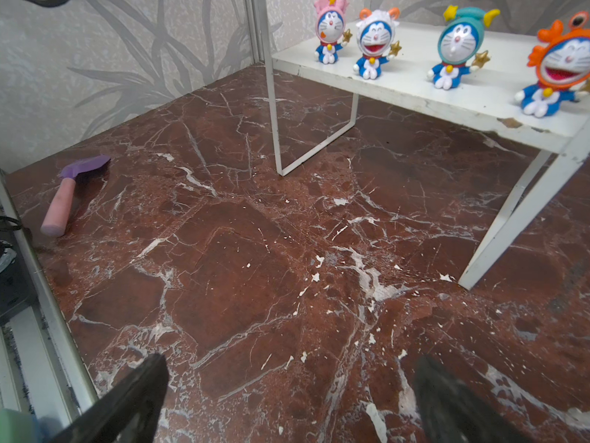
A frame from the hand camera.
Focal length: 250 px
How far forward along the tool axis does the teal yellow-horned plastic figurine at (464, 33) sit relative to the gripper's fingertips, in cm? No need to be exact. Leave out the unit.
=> 15
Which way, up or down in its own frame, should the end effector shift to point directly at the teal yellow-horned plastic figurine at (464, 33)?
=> up
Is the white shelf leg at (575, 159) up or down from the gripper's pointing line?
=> up
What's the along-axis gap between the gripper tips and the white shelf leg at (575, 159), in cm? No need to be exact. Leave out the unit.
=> 8
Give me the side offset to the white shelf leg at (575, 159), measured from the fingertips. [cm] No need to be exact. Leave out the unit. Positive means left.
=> -17
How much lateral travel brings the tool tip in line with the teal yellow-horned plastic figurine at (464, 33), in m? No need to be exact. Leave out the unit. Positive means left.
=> -0.13
